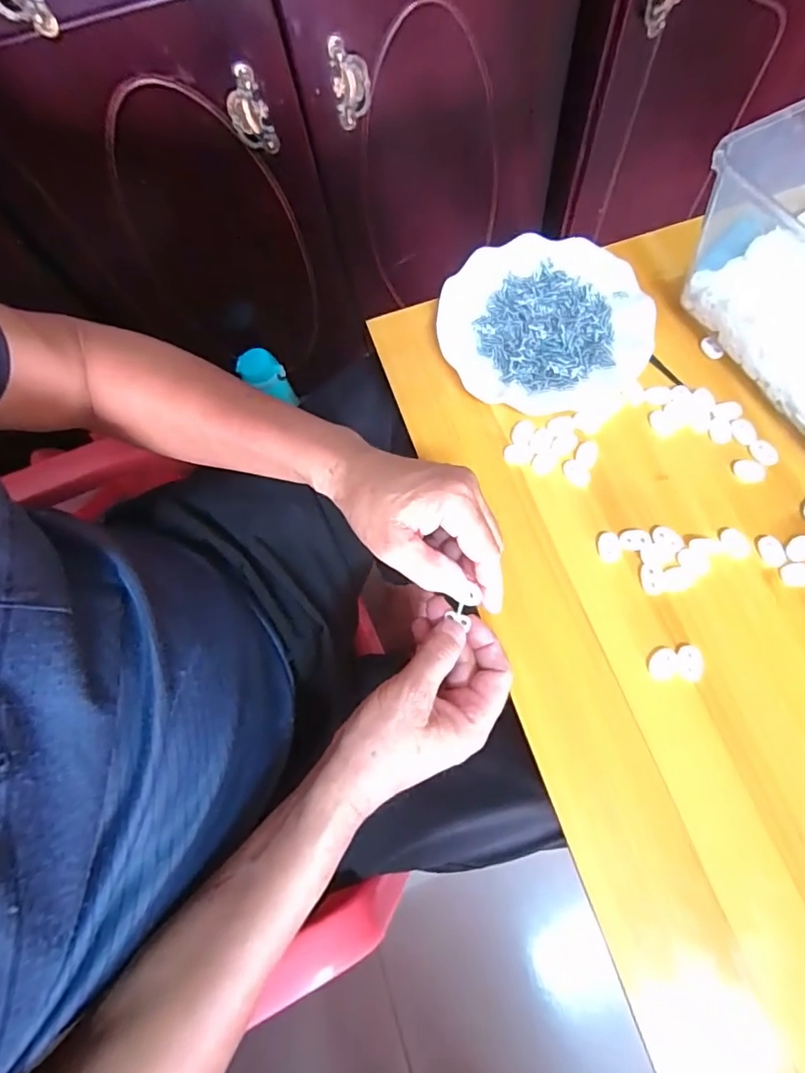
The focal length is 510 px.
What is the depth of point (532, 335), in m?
0.45
